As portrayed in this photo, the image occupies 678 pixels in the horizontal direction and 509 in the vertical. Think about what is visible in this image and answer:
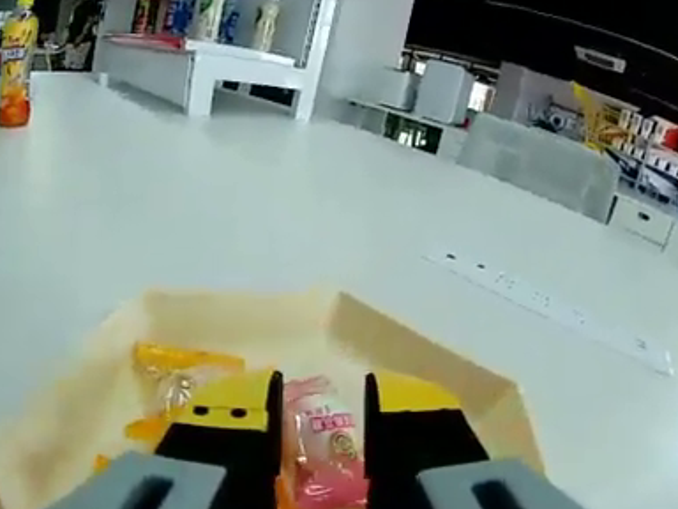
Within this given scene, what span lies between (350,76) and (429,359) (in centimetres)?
285.1

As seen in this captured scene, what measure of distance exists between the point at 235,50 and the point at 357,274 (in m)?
0.69

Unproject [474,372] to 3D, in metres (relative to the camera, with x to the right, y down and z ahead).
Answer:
(0.068, 0.061, 0.174)

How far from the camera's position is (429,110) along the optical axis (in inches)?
89.46

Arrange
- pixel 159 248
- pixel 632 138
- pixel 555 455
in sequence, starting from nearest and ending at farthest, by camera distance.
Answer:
pixel 555 455, pixel 159 248, pixel 632 138

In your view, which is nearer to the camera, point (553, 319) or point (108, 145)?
point (553, 319)

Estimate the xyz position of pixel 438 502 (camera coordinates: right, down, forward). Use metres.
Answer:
(0.018, 0.046, 0.055)

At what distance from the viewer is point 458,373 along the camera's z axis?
0.579 ft

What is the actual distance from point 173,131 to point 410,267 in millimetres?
494

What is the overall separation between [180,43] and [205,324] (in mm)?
729

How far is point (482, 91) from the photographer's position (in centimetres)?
601.8

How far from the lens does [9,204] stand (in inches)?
9.47

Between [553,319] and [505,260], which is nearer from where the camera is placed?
[553,319]

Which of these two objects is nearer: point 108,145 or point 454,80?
point 108,145

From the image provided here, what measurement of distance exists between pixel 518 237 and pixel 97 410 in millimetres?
524

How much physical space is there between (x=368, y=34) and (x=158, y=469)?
3121mm

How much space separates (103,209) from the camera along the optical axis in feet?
0.95

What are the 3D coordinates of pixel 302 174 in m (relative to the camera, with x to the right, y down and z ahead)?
(-0.052, -0.116, 0.525)

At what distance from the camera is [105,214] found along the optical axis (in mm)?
283

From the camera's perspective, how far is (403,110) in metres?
2.41

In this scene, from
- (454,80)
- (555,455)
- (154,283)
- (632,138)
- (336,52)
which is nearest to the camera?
(555,455)

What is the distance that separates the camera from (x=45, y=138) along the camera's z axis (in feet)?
1.34

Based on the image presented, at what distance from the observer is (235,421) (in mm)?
79
